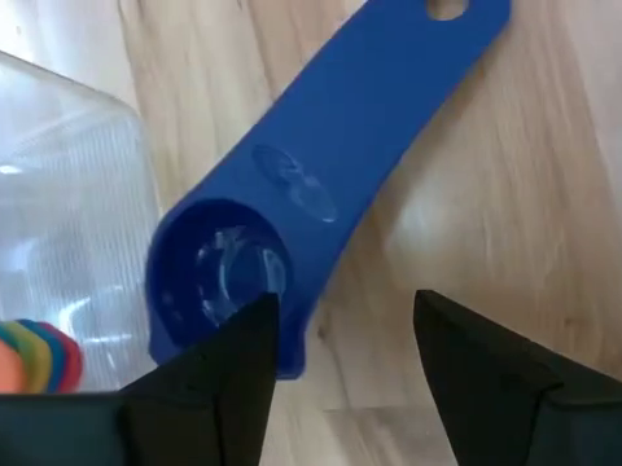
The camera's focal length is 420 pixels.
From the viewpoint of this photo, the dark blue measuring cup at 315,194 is 104 mm away.
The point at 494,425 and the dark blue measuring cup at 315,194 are 62 mm apart.
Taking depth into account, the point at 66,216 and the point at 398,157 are 147 mm apart.
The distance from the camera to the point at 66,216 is 177 mm.
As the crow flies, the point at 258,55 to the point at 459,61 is 62 mm.
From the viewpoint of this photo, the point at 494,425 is 69 mm away.
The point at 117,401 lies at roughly 35 mm from the camera.
